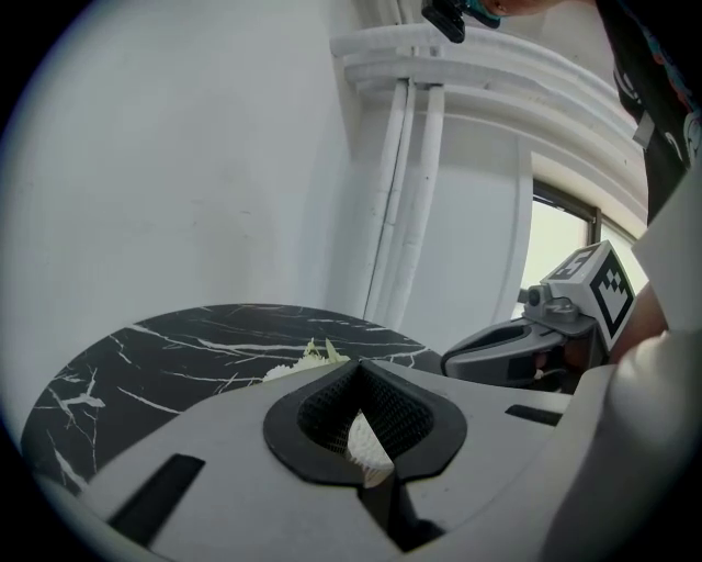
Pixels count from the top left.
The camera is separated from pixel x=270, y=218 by 53.5 centimetres.
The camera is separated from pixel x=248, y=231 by 46.9 centimetres.
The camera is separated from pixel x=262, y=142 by 40.0 centimetres.
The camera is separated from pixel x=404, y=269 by 68.9 centimetres.
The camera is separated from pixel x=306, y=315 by 48.9 centimetres.
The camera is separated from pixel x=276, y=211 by 55.3 centimetres.
